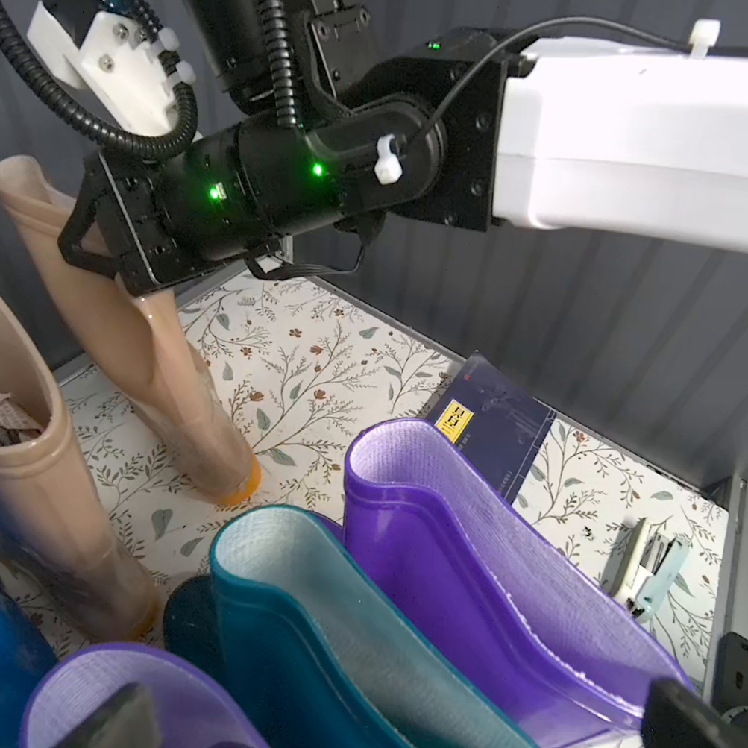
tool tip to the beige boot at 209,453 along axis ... 31.0 cm
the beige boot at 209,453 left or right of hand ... left
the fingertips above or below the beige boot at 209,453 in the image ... below
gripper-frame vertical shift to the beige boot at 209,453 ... down by 13.1 cm
